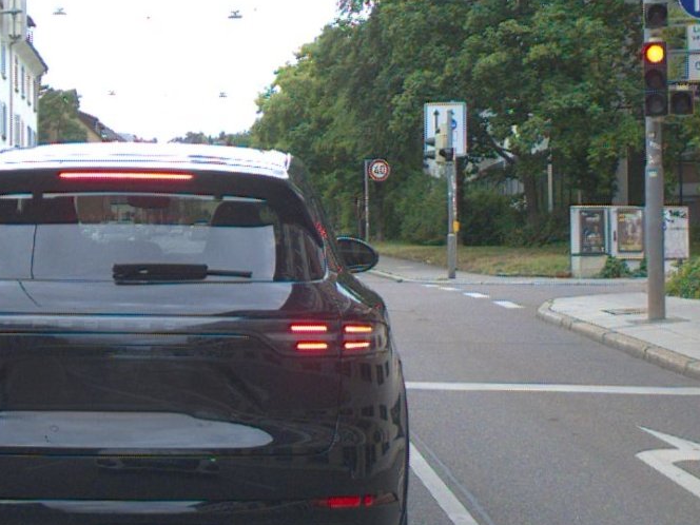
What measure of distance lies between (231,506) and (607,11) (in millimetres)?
41999

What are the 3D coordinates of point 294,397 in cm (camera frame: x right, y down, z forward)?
(-18, 41, 547)

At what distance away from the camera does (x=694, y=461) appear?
33.3ft

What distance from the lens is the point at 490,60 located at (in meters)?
40.7

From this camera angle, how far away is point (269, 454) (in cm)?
537

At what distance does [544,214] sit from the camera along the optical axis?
52222mm

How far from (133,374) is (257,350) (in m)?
0.41

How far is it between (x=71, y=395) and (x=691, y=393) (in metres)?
9.45

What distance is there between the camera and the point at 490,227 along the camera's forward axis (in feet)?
200

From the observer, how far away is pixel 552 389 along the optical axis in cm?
1383

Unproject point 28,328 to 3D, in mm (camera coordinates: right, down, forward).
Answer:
(-1015, 201, 5351)

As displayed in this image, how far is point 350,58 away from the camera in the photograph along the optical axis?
200 ft

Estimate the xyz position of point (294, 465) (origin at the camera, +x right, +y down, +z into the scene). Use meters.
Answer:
(-0.18, 0.61, 5.43)

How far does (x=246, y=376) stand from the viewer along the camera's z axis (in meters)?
5.43

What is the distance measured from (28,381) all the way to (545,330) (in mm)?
14957

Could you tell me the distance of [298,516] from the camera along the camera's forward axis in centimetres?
535
